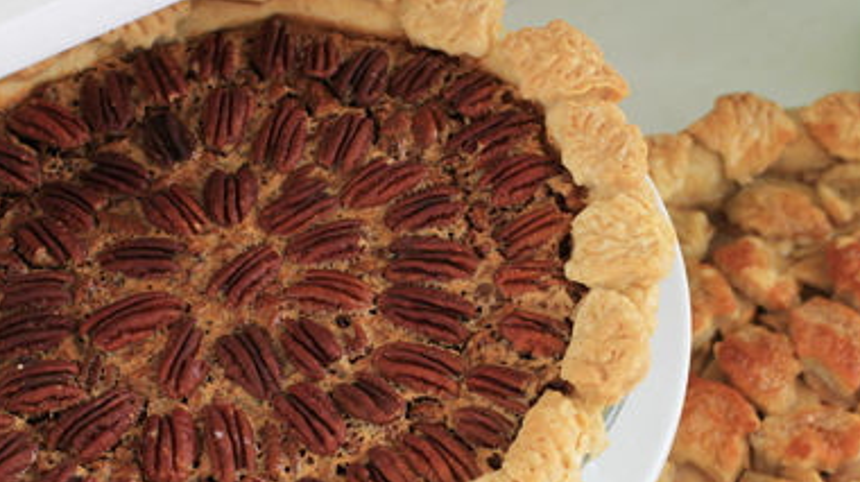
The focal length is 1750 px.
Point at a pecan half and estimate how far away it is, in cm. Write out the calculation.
Location: (132, 320)
Endpoints: (82, 333), (186, 304)
Apparent size = √((186 − 82)² + (333 − 304)²) = 108 px
Real size ≈ 3.3 cm
Distance = focal length × real size ÷ apparent size = 1750 × 3.3 ÷ 108 = 53.5 cm
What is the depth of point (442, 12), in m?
0.57
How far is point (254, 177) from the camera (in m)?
0.56
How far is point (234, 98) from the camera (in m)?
0.57
